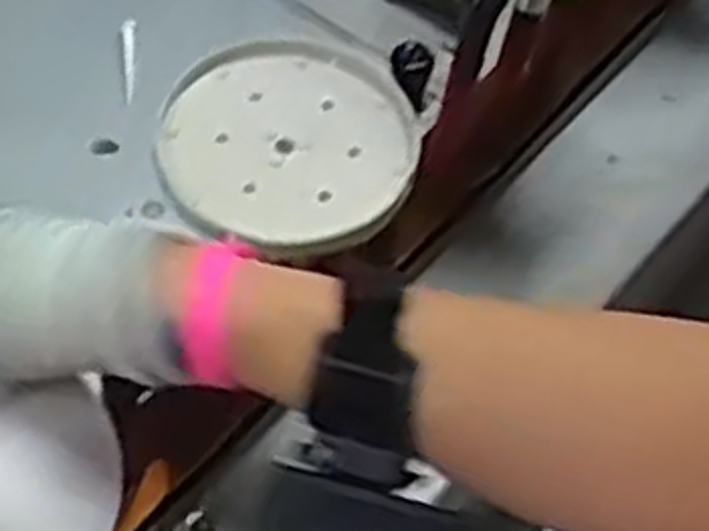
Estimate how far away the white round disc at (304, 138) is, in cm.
58.2
